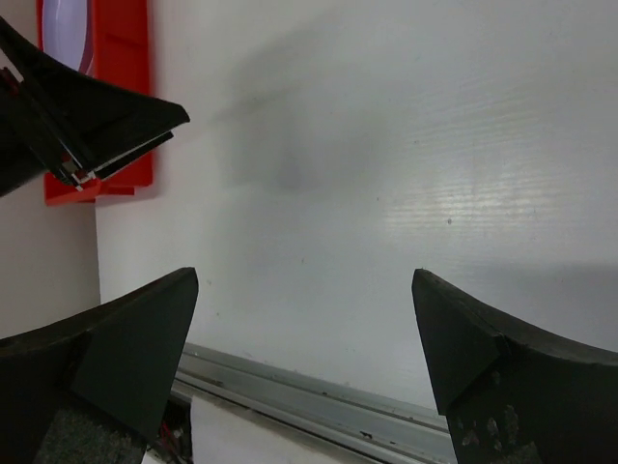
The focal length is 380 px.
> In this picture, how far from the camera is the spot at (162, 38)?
52.8 cm
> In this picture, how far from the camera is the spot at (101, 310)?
9.8 cm
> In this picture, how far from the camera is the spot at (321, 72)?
33.4 cm
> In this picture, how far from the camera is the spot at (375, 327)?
30.2 cm
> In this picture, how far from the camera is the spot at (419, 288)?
14.1 cm
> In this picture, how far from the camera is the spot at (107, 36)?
50.0 cm
